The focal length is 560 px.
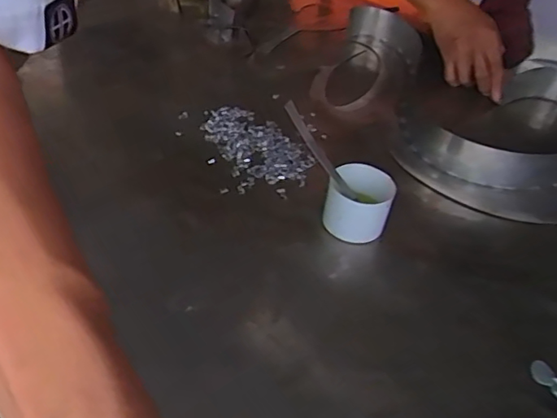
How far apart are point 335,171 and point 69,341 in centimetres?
41.0

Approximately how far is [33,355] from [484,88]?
0.792m

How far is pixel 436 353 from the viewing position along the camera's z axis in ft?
1.508

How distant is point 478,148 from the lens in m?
0.638

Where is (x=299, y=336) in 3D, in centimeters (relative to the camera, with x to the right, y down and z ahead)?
(1.8, 10.6, 46.8)

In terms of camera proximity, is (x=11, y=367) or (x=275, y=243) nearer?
(x=11, y=367)

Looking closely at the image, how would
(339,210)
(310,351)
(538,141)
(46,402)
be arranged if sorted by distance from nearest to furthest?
(46,402), (310,351), (339,210), (538,141)

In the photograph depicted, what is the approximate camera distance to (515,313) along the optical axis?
1.613 ft

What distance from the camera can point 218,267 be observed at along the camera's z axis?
1.676 ft

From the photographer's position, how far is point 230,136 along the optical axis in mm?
674

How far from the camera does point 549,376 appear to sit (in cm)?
43.5

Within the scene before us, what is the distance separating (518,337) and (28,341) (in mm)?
410

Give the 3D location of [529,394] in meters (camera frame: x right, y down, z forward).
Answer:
(0.195, 0.144, 0.433)

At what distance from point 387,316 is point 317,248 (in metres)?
0.100

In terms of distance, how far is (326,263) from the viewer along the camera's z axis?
1.750 feet

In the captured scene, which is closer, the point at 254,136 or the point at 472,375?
the point at 472,375

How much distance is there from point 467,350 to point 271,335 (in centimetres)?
16.2

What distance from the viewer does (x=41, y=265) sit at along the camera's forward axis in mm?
185

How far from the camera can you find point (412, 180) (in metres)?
0.663

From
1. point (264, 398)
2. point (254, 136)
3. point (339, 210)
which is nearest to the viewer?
point (264, 398)

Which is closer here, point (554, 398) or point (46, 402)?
point (46, 402)

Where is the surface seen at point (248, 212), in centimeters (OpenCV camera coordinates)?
(-3.1, 0.4, 57.5)

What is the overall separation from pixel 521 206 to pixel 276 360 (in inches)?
13.65
